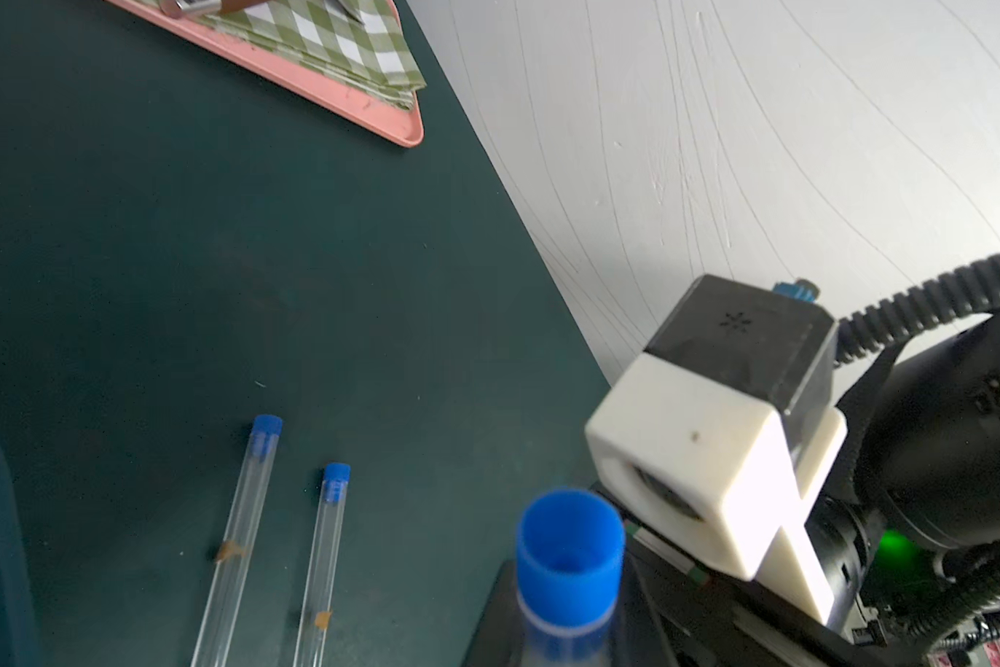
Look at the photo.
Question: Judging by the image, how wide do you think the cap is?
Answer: 0.6 inches

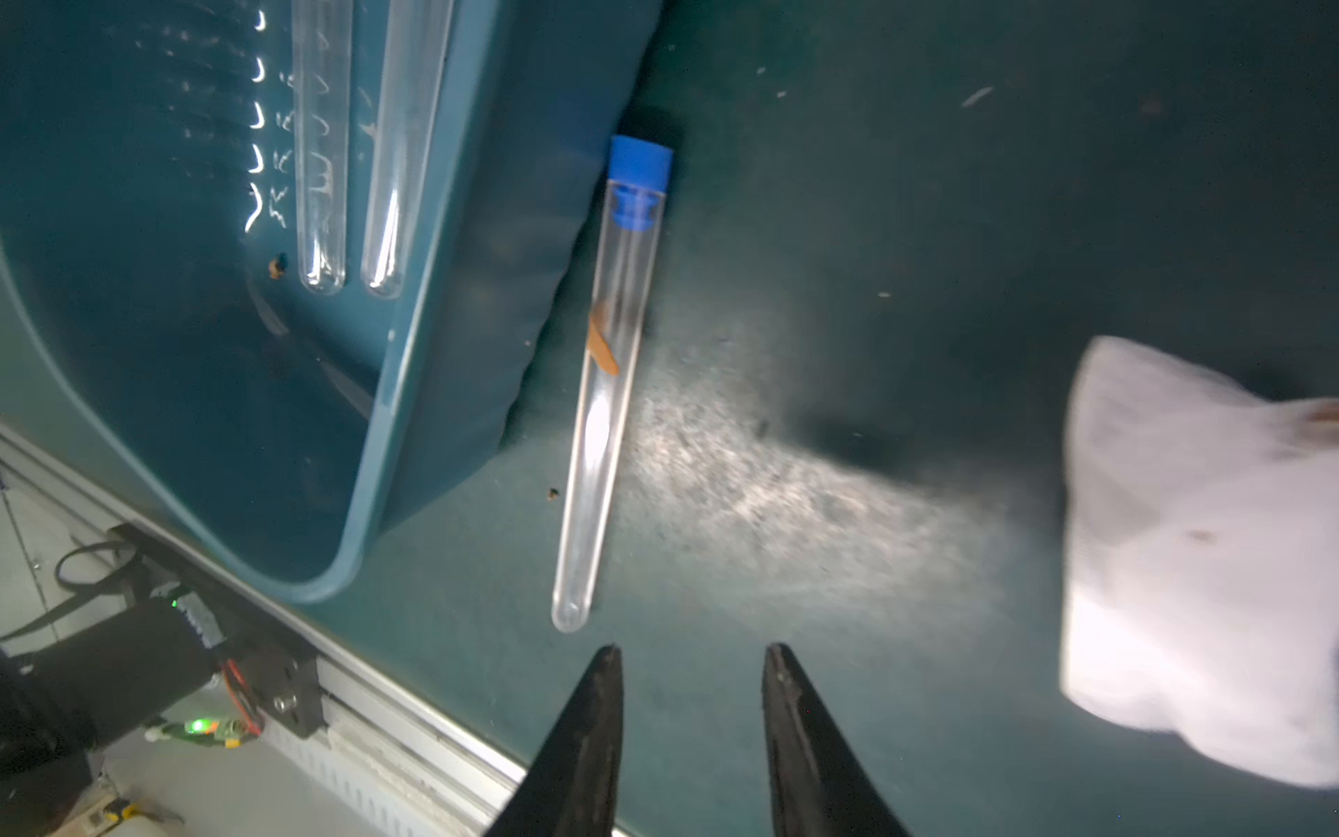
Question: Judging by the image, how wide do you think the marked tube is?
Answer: 0.7 inches

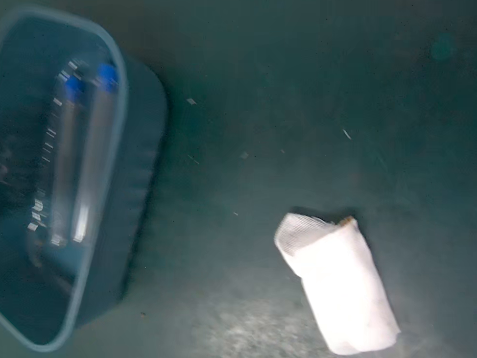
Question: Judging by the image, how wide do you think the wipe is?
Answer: 1.9 inches

